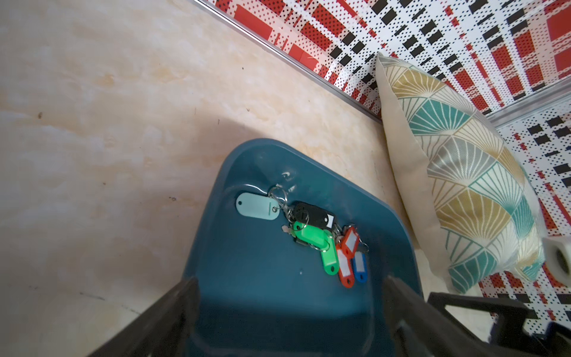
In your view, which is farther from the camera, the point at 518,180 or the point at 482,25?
the point at 482,25

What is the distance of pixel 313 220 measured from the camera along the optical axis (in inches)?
9.33

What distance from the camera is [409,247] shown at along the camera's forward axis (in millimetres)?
240

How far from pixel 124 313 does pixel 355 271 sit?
0.232 meters

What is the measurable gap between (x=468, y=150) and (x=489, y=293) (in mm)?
485

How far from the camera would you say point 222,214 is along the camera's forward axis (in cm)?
18.7

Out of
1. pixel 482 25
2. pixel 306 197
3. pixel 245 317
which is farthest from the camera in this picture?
pixel 482 25

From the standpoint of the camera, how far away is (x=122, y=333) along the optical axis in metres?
0.065

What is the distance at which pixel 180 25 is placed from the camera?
0.802 feet

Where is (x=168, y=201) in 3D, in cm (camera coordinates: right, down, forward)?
(-10.1, 2.0, 16.9)

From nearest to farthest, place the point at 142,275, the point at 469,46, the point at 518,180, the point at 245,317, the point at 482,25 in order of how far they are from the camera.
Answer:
the point at 142,275, the point at 245,317, the point at 518,180, the point at 482,25, the point at 469,46

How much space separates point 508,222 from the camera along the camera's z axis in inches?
11.22

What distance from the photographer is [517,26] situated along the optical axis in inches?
15.14

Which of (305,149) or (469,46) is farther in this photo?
(469,46)

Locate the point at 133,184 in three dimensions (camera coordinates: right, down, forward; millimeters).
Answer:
(-122, 6, 158)

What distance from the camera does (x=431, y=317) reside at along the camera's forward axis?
0.067 m

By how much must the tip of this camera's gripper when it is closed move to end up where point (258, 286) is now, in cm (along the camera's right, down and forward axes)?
(-2.8, 4.5, 9.0)

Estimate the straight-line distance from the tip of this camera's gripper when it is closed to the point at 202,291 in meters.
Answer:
0.098

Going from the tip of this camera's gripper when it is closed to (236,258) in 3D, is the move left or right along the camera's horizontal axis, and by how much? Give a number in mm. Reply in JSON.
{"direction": "left", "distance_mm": 47}

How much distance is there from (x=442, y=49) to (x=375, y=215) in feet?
1.327

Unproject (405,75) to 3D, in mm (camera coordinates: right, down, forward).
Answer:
(229, -186, 394)

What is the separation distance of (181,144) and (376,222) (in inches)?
9.66

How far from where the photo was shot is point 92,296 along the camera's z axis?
12.5 centimetres

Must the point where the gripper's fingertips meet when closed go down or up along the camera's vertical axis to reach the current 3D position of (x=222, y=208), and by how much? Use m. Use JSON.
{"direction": "up", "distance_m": 0.022}

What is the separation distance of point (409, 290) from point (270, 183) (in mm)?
156

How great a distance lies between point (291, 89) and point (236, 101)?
4.62 inches

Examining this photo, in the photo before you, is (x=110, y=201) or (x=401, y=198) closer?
(x=110, y=201)
